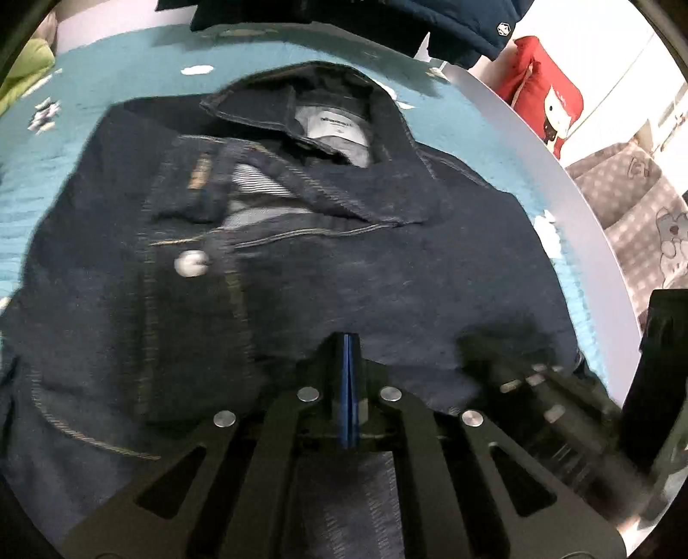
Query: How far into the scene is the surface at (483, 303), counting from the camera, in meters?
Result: The camera is 0.163m from the surface at (483, 303).
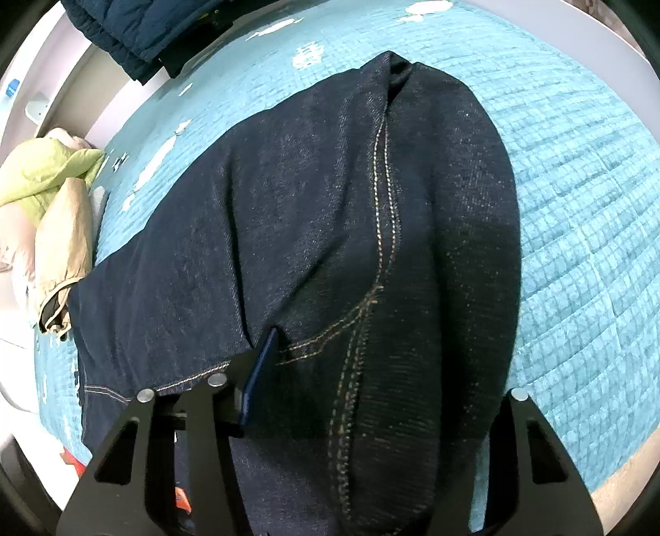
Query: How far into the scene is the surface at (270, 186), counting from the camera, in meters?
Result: The camera is 0.147m from the surface at (270, 186).
